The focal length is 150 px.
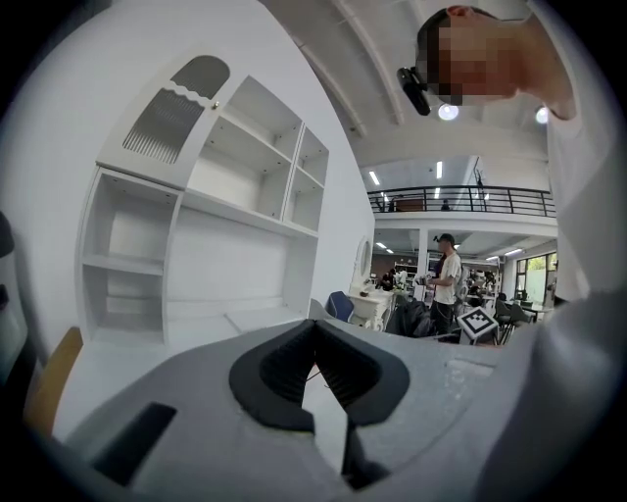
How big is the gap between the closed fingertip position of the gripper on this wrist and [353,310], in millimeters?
1847

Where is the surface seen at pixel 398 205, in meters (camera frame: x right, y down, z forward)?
(2.714, -1.354, 4.307)

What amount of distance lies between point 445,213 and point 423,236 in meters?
0.91

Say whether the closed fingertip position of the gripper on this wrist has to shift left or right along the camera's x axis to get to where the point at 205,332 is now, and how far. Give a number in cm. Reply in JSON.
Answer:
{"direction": "left", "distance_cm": 45.4}

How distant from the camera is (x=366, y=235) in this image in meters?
2.34

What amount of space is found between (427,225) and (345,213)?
10.936 ft

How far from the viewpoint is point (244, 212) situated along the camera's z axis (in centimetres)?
54.6

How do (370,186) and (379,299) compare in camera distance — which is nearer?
(379,299)

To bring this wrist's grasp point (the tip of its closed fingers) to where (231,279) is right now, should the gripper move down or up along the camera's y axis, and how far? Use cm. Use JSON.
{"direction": "down", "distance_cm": 12.4}

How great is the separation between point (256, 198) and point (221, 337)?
0.72 meters

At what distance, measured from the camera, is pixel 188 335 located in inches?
16.37

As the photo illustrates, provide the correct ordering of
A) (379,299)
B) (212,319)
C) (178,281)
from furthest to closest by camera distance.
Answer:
(379,299) → (212,319) → (178,281)

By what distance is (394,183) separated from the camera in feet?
16.70

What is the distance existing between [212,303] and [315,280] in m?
0.88

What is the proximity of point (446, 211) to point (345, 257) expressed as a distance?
377.6cm

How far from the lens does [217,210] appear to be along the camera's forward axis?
0.55 metres

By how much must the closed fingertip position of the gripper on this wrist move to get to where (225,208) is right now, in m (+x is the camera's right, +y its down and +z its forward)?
(-0.346, -0.203, 0.400)

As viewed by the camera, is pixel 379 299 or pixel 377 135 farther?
pixel 377 135

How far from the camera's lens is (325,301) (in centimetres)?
148.9

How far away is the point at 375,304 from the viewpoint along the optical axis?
62.87 inches

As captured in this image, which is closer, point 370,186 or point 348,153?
point 348,153

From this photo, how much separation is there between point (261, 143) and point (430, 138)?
5923mm

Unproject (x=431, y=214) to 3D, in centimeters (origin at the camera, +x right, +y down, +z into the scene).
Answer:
(327.2, -92.3, 344.1)

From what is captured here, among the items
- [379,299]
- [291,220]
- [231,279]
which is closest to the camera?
[231,279]

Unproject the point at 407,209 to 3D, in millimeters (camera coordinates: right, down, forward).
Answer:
(2906, -1189, 4111)

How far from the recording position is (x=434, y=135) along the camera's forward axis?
3356 millimetres

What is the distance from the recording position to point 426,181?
4.51m
